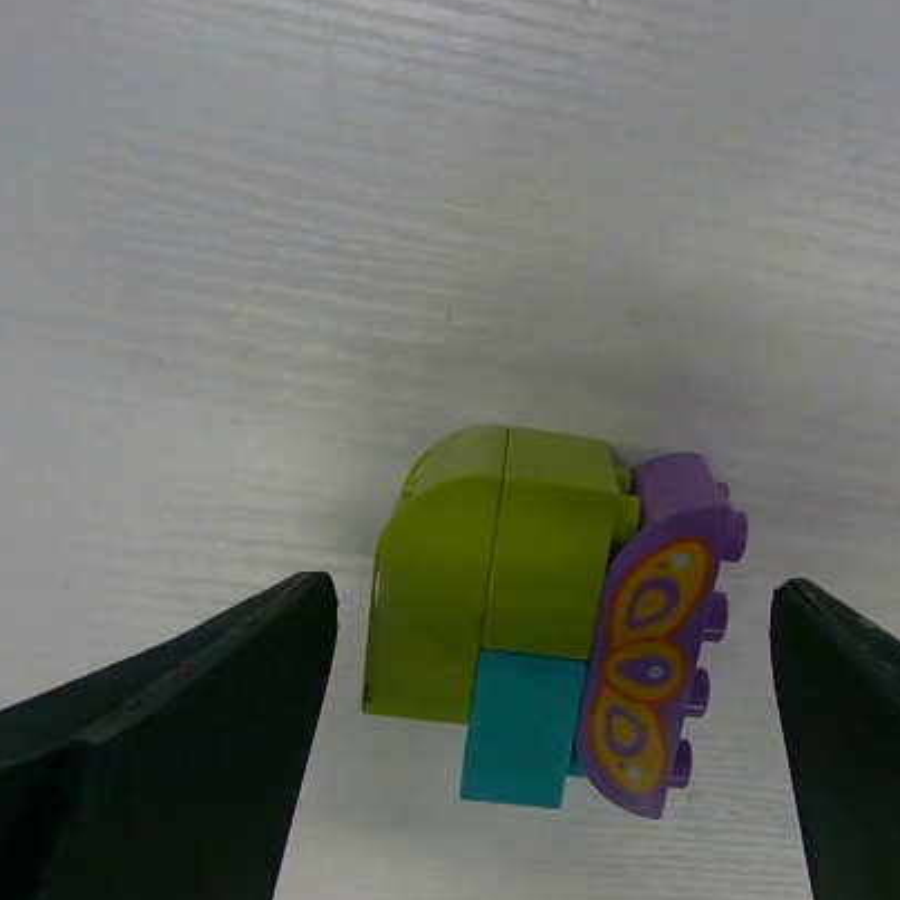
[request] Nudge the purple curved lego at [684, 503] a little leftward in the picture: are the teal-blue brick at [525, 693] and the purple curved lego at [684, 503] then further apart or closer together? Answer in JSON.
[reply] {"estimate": "closer together"}
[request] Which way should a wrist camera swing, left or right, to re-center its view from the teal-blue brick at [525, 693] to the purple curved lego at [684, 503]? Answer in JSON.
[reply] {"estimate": "right"}
